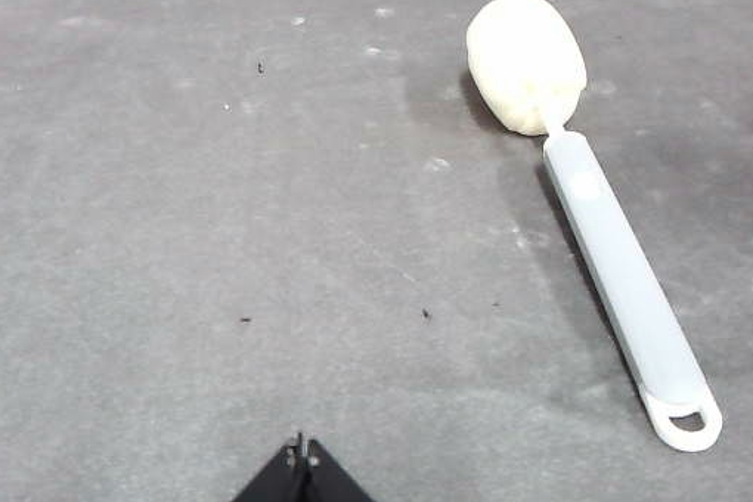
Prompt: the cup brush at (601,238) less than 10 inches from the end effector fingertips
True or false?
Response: True.

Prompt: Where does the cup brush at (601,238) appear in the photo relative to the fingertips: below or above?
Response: Above.

